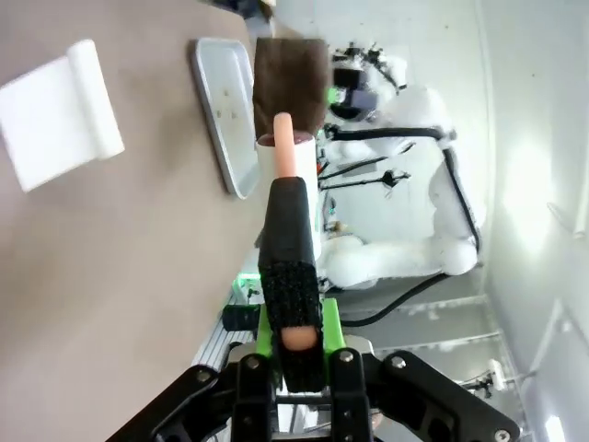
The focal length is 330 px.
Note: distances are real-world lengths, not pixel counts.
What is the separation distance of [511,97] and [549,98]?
78.4 centimetres

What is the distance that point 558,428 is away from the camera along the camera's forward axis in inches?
71.23

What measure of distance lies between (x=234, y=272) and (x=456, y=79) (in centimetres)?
362.9

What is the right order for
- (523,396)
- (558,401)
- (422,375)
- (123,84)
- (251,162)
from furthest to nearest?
(523,396) → (558,401) → (251,162) → (123,84) → (422,375)

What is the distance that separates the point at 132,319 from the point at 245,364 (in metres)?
0.343

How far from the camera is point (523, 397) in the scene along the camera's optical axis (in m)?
2.475

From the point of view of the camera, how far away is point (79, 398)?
0.267m

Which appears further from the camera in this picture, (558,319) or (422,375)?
(558,319)

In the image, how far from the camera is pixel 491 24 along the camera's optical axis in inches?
100.07

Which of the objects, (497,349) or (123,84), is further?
(497,349)

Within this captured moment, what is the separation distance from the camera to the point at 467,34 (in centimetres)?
291.2

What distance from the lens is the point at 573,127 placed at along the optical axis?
1.661 metres

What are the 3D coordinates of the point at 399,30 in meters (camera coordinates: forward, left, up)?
(3.128, -1.107, 2.325)

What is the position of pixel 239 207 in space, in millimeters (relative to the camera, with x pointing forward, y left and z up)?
(762, 144, 70)

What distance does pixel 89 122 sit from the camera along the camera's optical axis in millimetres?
237

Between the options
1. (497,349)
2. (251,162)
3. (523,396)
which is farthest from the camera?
(497,349)

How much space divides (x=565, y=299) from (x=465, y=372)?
136.8cm

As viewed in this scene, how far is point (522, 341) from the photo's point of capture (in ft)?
9.025

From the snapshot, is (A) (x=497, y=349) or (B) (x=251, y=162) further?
(A) (x=497, y=349)

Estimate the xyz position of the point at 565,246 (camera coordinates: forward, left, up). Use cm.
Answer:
(197.8, -202.2, -6.7)

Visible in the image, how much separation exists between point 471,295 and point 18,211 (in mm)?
4383

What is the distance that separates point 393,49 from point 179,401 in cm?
398.8

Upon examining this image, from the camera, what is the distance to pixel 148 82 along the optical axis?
0.435 metres
